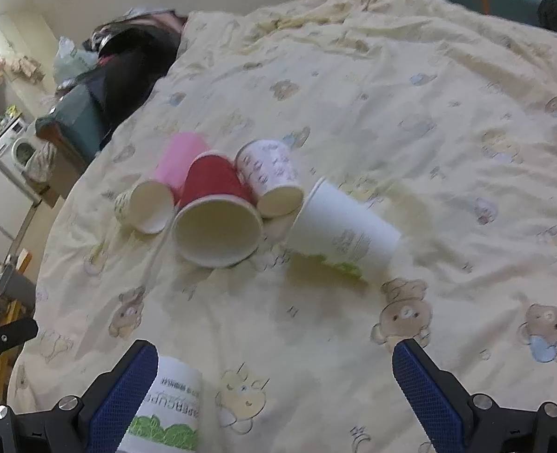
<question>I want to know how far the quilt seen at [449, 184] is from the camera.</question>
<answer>268 millimeters</answer>
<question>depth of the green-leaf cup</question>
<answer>155 millimeters</answer>
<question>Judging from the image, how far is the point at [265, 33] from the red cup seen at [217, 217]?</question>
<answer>1043 millimeters</answer>
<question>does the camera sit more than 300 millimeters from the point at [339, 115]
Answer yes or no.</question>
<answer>yes</answer>
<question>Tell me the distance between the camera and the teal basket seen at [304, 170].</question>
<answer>not found</answer>
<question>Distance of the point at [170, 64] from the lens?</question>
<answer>997 millimeters</answer>
